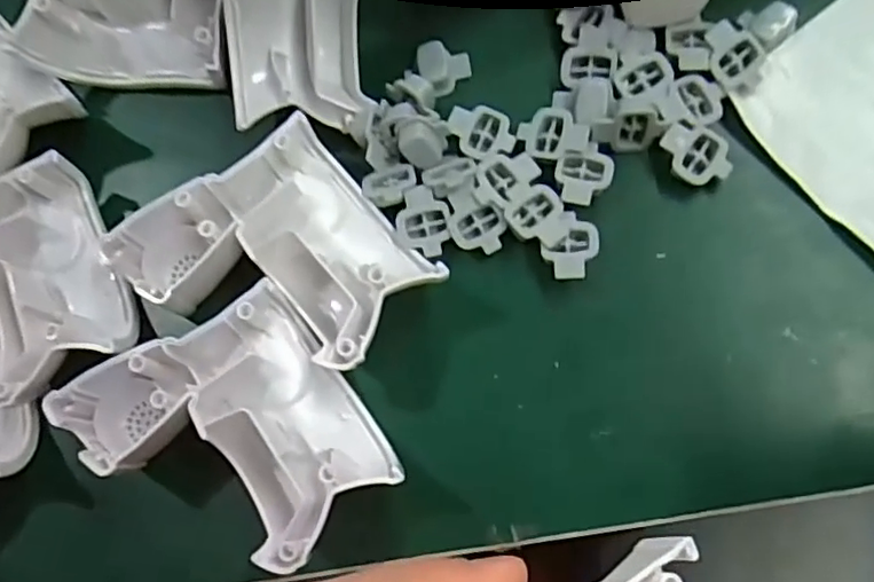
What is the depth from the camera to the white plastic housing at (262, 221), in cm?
25.4
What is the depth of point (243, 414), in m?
0.229
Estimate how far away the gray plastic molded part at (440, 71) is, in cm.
28.4
